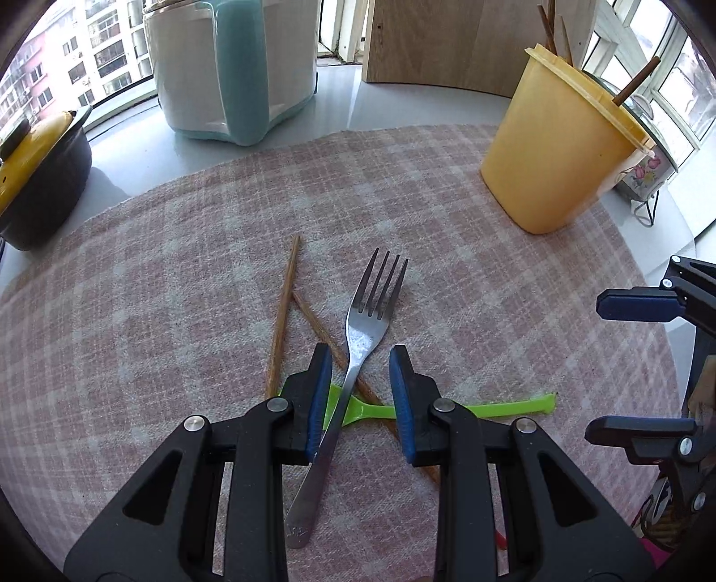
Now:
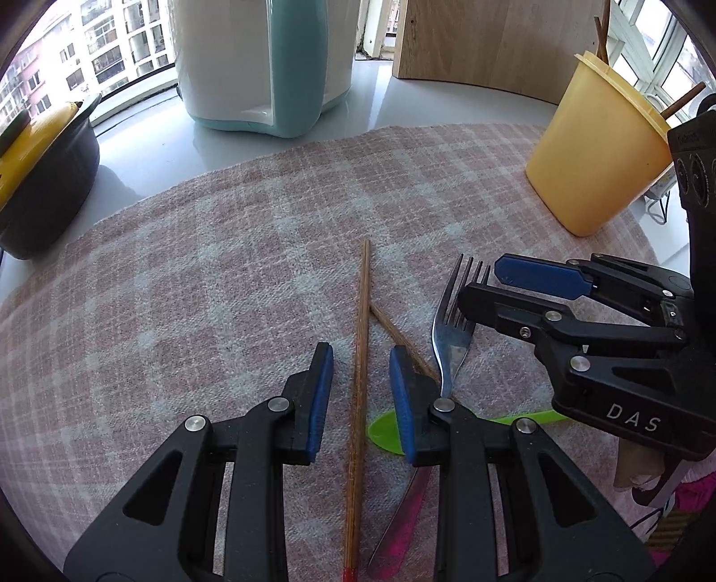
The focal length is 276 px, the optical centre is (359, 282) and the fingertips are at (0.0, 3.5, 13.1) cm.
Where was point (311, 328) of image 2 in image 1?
[241, 310]
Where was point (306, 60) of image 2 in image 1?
[249, 78]
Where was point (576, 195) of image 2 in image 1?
[527, 191]
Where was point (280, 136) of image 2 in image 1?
[239, 144]
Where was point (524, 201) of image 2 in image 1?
[472, 199]
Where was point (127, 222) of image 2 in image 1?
[111, 220]
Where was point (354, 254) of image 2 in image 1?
[286, 248]
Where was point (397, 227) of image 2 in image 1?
[328, 224]
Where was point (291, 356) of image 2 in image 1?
[224, 332]
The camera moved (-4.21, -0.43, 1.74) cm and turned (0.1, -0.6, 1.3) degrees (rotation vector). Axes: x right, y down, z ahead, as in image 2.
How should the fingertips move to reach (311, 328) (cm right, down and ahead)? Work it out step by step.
In image 1: (241, 310)
Lens distortion: too large to triangulate
Depth ~ 13.1 cm
Right of the camera = (x - centre x) * depth / focal length = (311 - 359) * 13.1 / 276 = -2.3 cm
Down from the camera = (y - centre y) * depth / focal length = (328 - 282) * 13.1 / 276 = 2.2 cm
From the fingertips = (right, down, depth) - fingertips = (-2.3, 2.2, 13.1) - (0.0, 3.5, 13.1) = (-2.3, -1.3, 0.0) cm
Between the fingers? maybe
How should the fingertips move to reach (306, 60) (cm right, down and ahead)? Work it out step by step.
In image 1: (249, 78)
Lens distortion: too large to triangulate
Depth ~ 11.2 cm
Right of the camera ~ -2.9 cm
Down from the camera ~ -12.1 cm
From the fingertips = (right, down, depth) - fingertips = (-2.9, -12.1, 11.2) - (0.0, 3.5, 13.1) = (-2.9, -15.6, -1.9) cm
Between the fingers? no
